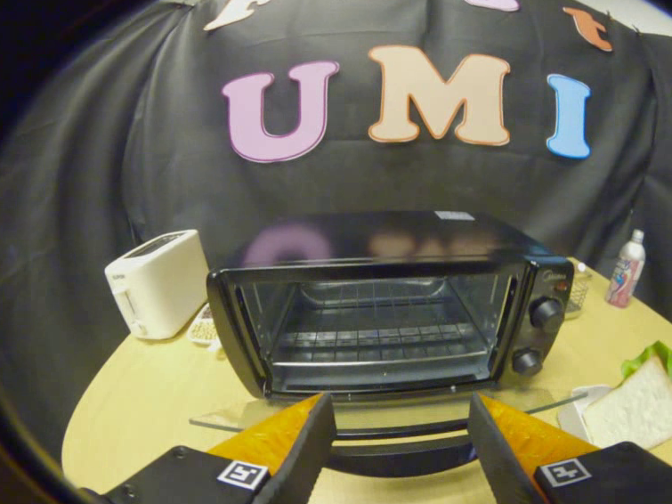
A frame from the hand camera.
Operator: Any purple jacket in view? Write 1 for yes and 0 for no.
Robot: 0
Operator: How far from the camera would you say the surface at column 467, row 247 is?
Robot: Roughly 24.1 centimeters.
